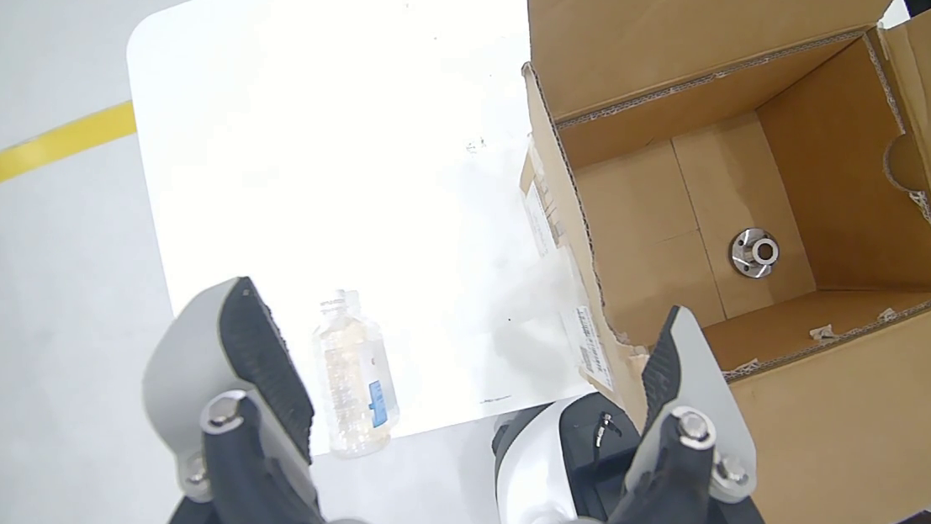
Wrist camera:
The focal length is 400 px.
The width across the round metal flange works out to 5.2 centimeters.
